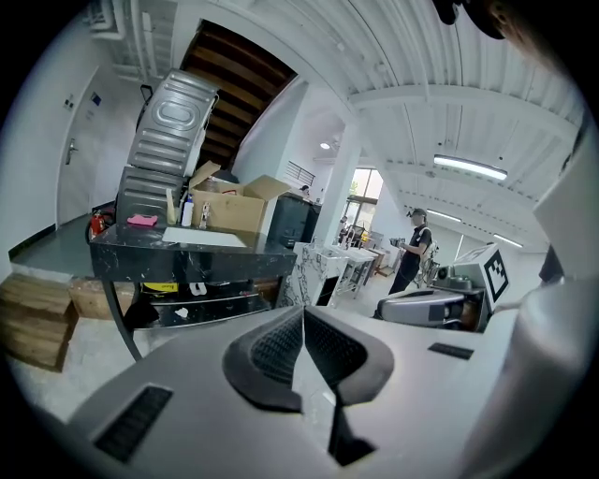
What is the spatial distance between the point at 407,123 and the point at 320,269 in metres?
2.374

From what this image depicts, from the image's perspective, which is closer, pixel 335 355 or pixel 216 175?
pixel 335 355

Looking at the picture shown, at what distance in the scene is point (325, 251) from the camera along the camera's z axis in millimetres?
1700

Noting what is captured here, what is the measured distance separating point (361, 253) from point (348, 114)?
216.5 cm

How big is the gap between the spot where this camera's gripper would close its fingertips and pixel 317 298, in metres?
1.365

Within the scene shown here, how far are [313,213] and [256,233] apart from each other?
117.8 cm

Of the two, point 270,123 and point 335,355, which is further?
point 270,123

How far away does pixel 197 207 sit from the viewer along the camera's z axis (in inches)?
32.02

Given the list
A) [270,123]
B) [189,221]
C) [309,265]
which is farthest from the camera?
[270,123]

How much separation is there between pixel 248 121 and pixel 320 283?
2.396 m

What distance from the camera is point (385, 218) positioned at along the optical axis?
4.976 metres

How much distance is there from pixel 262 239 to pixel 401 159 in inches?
129.33

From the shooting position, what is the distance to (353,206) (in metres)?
5.342

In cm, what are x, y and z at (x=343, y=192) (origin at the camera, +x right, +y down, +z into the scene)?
(57.5, -61.5, 178.8)

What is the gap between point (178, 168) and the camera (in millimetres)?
806

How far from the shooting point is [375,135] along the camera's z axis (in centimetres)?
200.2

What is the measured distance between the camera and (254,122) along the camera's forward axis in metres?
1.693

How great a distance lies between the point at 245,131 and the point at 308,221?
1.767 metres

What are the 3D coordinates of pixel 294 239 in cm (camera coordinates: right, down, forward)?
(-7.5, 2.4, 190.5)

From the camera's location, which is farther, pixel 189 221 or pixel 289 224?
pixel 289 224

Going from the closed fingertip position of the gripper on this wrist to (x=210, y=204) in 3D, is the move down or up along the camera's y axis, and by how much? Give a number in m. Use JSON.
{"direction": "up", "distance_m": 0.284}

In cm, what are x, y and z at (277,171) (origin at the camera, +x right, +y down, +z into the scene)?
(-22.7, -67.7, 134.4)

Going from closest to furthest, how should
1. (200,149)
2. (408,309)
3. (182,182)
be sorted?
1. (408,309)
2. (182,182)
3. (200,149)

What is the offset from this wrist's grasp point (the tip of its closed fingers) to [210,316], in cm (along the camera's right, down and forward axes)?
(-56.3, 43.4, 61.0)

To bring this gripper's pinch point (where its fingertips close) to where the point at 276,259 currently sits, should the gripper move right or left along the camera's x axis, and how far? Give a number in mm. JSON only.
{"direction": "left", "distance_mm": 139}

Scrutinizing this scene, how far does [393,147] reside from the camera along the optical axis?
7.012 ft

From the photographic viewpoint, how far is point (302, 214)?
6.245 feet
